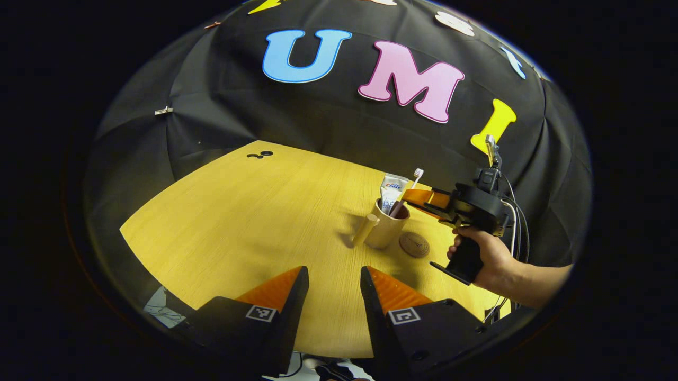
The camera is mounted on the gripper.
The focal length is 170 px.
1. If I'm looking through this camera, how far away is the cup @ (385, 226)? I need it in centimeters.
Roughly 31.2 cm from the viewpoint.
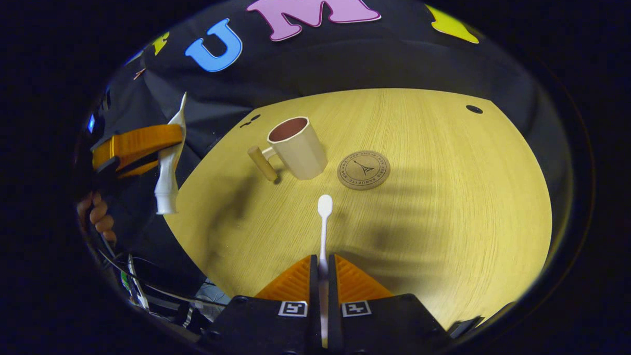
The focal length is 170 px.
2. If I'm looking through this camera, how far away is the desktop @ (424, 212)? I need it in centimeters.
Roughly 18.0 cm from the viewpoint.
